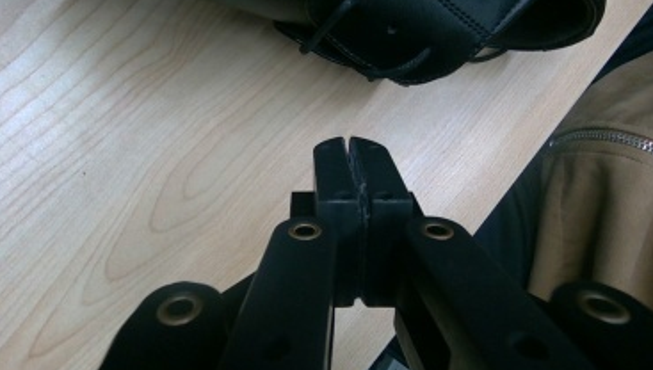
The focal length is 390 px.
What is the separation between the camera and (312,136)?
0.204 m

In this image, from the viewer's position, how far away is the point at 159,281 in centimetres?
18.5

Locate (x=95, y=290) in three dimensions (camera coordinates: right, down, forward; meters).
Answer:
(-0.108, 0.050, 0.179)

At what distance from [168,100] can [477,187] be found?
0.176m

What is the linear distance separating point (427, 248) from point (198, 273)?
0.480ft

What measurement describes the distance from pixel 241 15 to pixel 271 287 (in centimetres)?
17.2

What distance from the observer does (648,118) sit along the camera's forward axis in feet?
0.840

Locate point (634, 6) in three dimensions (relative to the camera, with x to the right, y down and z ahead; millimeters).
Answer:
(204, -118, 255)

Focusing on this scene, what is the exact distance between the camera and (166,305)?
6.0cm

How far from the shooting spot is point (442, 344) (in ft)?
0.228

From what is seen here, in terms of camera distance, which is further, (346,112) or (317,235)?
(346,112)

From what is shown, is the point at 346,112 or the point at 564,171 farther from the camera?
the point at 564,171

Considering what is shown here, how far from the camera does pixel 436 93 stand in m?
0.221

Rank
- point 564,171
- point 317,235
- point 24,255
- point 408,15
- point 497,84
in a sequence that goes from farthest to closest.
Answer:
point 564,171 → point 497,84 → point 24,255 → point 408,15 → point 317,235

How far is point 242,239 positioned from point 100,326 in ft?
0.251

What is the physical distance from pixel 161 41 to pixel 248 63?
4.3 cm

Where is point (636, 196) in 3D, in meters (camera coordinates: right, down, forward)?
(0.194, 0.007, 0.245)

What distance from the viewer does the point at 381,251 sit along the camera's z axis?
88mm

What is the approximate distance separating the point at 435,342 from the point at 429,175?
157mm

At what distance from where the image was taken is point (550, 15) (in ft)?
0.570

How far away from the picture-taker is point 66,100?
0.177m

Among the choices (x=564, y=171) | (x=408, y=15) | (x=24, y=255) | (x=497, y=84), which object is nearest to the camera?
(x=408, y=15)

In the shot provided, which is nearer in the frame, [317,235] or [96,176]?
[317,235]
